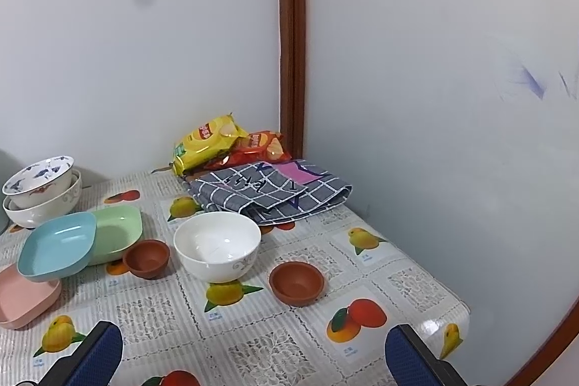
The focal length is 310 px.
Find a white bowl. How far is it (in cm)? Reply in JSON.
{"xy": [216, 244], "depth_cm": 47.3}
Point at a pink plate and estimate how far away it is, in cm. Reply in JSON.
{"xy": [14, 301], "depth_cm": 37.8}
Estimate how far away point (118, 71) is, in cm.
60.9
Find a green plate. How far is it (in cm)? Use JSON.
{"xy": [117, 232], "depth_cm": 52.8}
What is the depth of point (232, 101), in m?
0.784
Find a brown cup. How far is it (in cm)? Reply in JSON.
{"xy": [297, 283], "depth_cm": 42.0}
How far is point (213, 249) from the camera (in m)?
0.470
